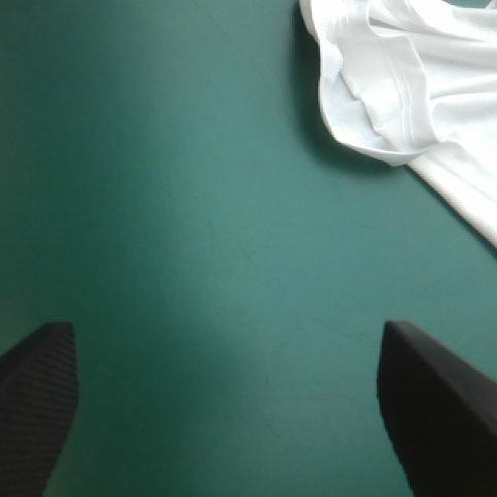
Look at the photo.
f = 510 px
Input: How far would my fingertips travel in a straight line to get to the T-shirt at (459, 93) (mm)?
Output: 348 mm
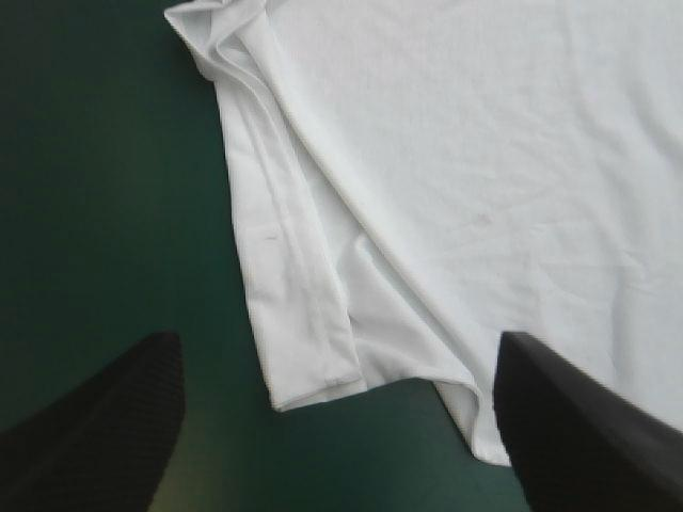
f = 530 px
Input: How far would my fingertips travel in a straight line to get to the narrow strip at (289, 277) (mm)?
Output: 246 mm
